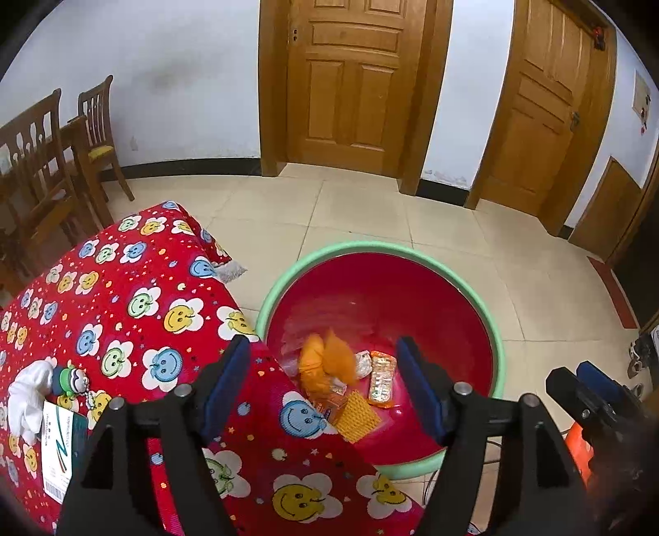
**Question:** What is the depth value of the bench at pixel (x=124, y=289)? (Unit: centimetres)
**Answer:** Roughly 19.3 cm from the viewpoint.

**Question:** Tell me how far it is between the spot at (x=474, y=296) and the bench at pixel (x=124, y=289). (Unit: centimetres)
**Answer:** Somewhere around 36.6 cm.

**Question:** please estimate depth for the spot at (x=280, y=93)
(Unit: centimetres)
**Answer:** Estimated at 122.9 cm.

**Question:** What is the distance between the camera and the red bucket at pixel (x=497, y=351)? (Unit: centimetres)
**Answer:** About 19.3 cm from the camera.

**Question:** What is the Euclidean distance between the red bucket at pixel (x=497, y=351) and the spot at (x=288, y=77)? (Unit: centimetres)
**Answer:** Approximately 168.7 cm.

**Question:** Can you tell if the spot at (x=474, y=296) is closer to the camera than the spot at (x=121, y=217)?
**Answer:** Yes.

